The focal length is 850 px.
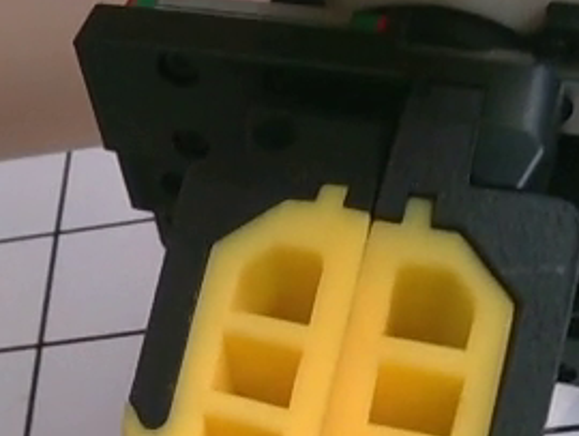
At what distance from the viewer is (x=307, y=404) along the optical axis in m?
0.103

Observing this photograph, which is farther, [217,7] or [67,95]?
[67,95]

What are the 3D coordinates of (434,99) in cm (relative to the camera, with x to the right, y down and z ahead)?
(1.9, -1.5, 11.8)

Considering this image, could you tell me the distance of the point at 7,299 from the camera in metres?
0.509

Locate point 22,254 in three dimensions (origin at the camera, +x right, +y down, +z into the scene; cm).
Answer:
(-17.3, 2.3, 54.1)

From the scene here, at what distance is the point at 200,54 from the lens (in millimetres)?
125

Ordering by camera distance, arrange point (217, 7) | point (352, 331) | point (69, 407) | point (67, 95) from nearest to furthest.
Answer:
point (352, 331) < point (217, 7) < point (69, 407) < point (67, 95)

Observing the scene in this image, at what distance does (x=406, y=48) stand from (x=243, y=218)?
3.3 centimetres

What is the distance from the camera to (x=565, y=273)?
0.348ft

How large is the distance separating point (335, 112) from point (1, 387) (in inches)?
15.13

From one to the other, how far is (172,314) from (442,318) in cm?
3.5

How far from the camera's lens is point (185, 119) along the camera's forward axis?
13.5cm

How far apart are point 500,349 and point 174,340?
4.1 centimetres

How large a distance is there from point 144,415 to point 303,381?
0.021 metres

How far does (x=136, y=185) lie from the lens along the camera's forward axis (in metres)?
0.152

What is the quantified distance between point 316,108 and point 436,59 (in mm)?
17

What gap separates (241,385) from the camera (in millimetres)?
114

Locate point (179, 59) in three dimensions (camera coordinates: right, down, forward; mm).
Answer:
(-16, -23, 128)

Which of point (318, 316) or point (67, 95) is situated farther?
point (67, 95)

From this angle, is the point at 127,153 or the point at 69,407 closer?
the point at 127,153

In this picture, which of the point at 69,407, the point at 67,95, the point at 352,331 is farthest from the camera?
the point at 67,95

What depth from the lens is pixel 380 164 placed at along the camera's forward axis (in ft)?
0.387

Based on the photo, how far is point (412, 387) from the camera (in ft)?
0.349
